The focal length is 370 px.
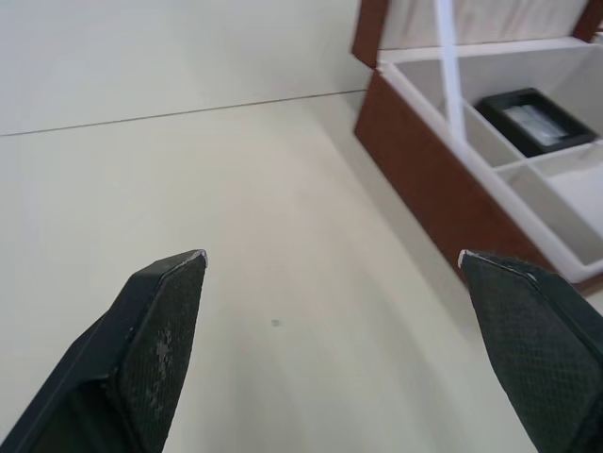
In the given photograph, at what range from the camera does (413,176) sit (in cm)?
22.4

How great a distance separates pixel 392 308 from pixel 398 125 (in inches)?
4.28

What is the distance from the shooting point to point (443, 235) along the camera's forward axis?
0.697 feet

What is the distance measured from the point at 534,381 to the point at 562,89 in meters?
0.348

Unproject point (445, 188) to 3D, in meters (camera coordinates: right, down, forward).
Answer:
(0.078, -0.020, 0.202)

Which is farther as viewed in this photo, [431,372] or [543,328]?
[431,372]

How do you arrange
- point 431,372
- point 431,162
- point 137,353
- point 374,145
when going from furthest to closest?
1. point 374,145
2. point 431,162
3. point 431,372
4. point 137,353

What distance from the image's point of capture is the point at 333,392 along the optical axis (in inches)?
6.33

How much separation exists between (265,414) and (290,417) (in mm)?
11

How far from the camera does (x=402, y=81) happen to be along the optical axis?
21.9 centimetres

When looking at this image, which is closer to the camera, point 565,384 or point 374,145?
point 565,384

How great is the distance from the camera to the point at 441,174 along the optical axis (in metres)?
0.203

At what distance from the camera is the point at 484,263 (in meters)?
0.088

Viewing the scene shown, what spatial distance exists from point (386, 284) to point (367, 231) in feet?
0.115

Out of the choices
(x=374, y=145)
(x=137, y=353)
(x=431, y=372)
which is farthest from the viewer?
(x=374, y=145)

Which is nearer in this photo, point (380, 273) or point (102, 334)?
point (102, 334)

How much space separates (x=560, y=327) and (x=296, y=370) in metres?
0.119

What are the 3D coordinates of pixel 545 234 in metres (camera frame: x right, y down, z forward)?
(0.106, 0.004, 0.160)

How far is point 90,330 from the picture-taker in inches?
2.45

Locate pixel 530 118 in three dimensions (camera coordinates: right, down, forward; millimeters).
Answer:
(181, -84, 291)

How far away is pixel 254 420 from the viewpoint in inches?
5.64

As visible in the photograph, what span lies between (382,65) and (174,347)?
0.695 ft

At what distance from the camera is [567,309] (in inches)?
2.53
